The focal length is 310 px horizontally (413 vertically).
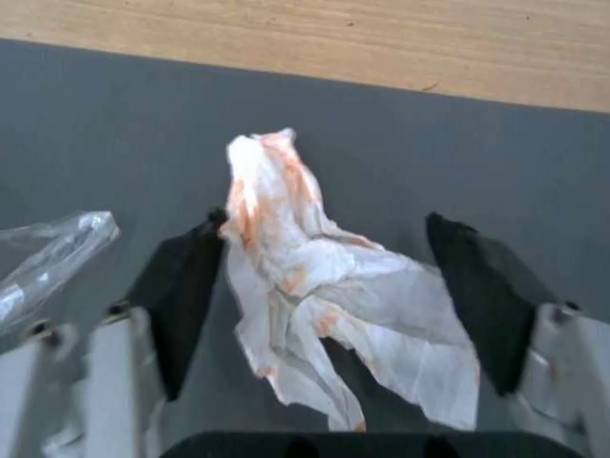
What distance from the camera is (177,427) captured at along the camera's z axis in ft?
0.34

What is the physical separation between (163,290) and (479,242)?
10.3 cm

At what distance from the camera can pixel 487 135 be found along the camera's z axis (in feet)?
0.56

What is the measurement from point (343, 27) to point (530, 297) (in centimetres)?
16.8

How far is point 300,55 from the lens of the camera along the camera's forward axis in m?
0.19

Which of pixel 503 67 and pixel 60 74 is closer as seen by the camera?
pixel 60 74

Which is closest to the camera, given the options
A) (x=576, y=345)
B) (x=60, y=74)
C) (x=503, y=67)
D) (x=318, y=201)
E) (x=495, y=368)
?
(x=576, y=345)

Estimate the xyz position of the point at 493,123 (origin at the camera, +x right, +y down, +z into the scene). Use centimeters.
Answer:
(10.9, -4.6, 17.5)

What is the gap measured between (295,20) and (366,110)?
0.242ft

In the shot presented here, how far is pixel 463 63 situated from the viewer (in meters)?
0.20

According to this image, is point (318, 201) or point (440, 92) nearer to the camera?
point (318, 201)

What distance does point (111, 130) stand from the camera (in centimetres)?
15.0

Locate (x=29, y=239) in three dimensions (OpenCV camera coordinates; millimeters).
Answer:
(-111, 3, 125)

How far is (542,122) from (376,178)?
0.11 meters

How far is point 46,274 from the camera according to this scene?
11.9 centimetres

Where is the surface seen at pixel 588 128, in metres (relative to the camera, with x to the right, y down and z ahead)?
(0.169, -0.045, 0.181)

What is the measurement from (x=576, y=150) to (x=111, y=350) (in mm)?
229

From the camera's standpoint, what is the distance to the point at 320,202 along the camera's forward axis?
0.449 feet

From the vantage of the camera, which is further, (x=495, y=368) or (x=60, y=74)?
(x=60, y=74)

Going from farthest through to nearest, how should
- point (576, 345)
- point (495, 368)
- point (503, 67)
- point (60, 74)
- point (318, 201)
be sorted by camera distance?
point (503, 67)
point (60, 74)
point (318, 201)
point (495, 368)
point (576, 345)

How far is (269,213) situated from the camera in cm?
13.0

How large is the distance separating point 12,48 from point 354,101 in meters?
0.19

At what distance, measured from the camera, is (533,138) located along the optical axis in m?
0.17
